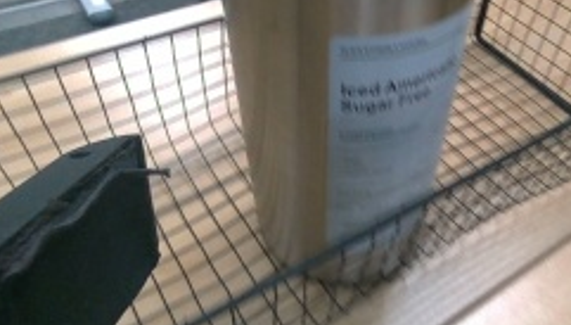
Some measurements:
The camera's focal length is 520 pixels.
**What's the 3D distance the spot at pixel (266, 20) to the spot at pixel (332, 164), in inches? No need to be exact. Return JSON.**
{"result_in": 2}

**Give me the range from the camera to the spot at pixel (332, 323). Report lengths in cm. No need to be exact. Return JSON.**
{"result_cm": 23}

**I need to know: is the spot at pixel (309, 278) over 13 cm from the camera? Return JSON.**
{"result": true}

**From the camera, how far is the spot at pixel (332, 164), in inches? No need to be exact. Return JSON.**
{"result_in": 7}

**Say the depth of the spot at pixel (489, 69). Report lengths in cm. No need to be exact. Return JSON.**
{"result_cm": 35}

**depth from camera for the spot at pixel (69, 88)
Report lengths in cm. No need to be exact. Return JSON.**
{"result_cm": 35}

